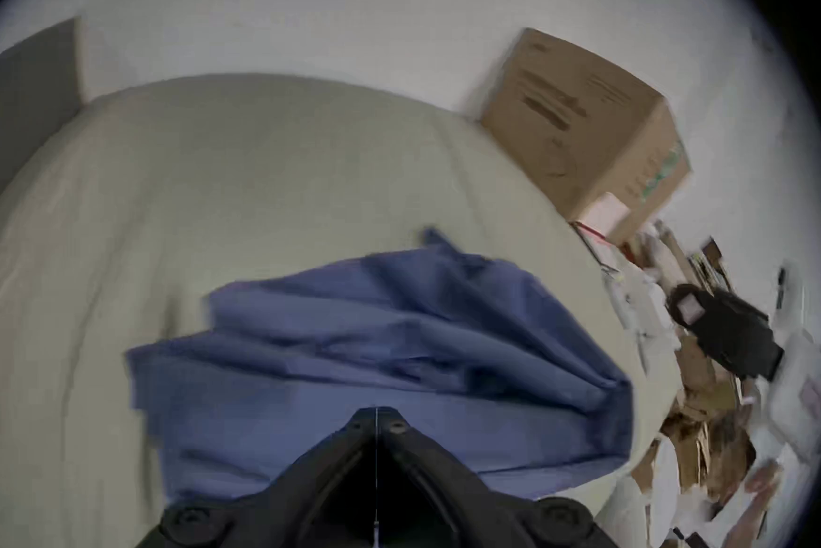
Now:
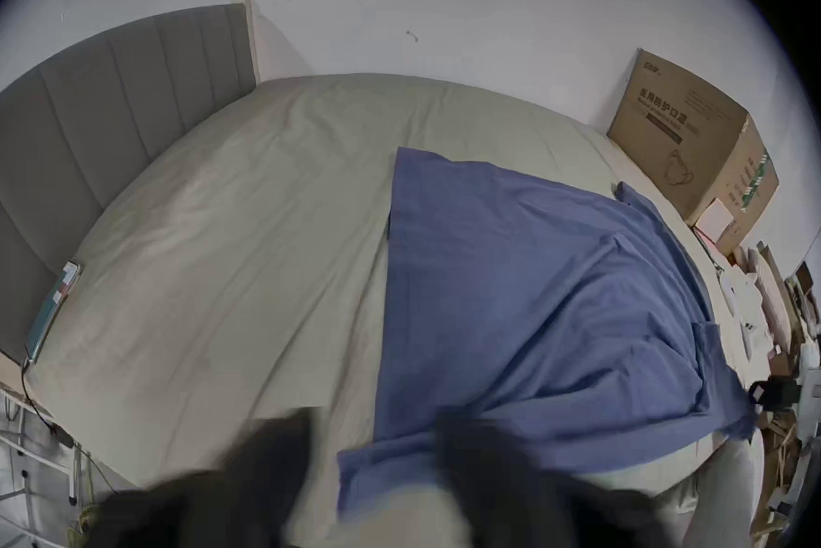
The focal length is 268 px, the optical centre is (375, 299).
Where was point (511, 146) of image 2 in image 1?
[297, 157]
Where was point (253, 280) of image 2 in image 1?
out of view
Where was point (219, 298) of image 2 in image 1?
out of view
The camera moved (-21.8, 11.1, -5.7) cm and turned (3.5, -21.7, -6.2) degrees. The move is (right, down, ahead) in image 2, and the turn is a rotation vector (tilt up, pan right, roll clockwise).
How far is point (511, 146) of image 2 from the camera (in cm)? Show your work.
Same point in image 1: (297, 157)
Lens distortion: too large to triangulate
Depth by eye ≈ 42.1 cm
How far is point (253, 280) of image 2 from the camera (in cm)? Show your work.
Same point in image 1: out of view, so can't triangulate
Depth by eye ≈ 22.7 cm
